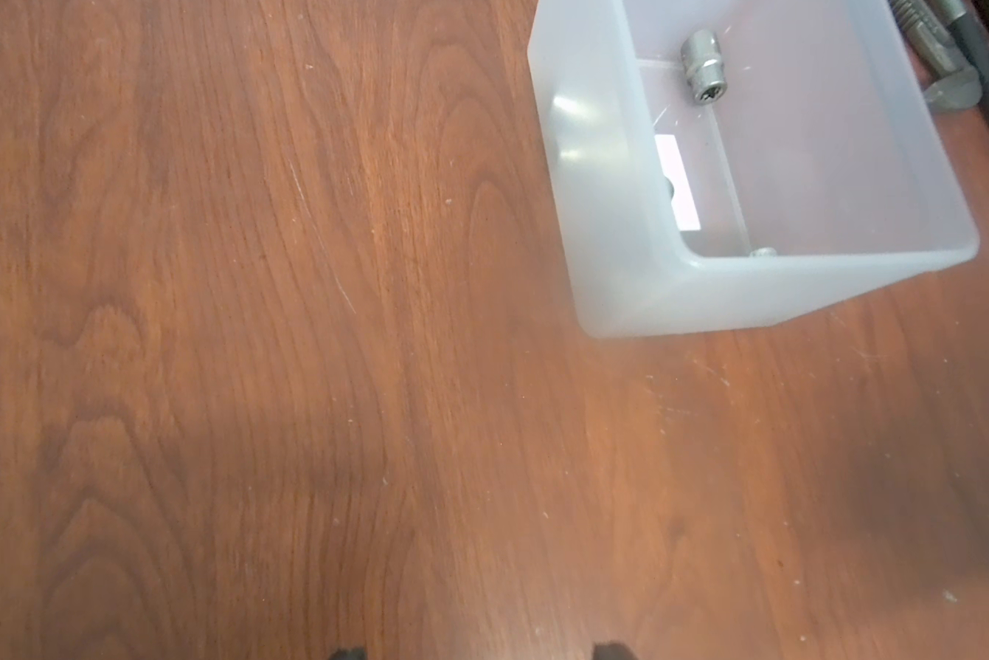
To be in line with the small socket at [703, 62], the fingertips should slide 4 in to the right.
From the hand camera's perspective, the small socket at [703, 62] is offset from the gripper centerline by 4 in up.
Along the camera's viewing axis, the small socket at [703, 62] is 9 in out.
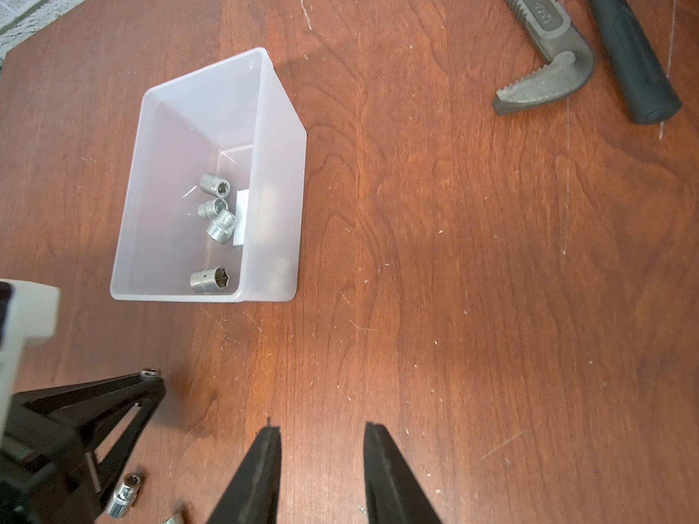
To be in line with the short socket at [214, 185], the fingertips should slide 4 in to the left.
From the hand camera's perspective, the short socket at [214, 185] is offset from the gripper centerline by 1 in up.
Along the camera's viewing axis, the short socket at [214, 185] is 10 in out.
